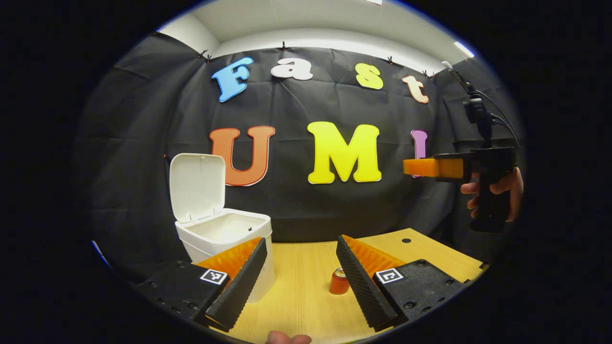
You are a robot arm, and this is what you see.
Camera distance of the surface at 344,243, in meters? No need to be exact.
about 0.12m

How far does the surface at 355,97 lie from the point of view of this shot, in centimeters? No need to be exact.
about 68cm

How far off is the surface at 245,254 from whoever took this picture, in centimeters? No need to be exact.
about 10cm

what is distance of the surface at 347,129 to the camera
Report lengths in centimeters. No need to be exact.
about 67cm

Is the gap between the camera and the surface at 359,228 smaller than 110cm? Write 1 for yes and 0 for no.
1

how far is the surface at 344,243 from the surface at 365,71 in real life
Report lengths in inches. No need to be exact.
about 41in

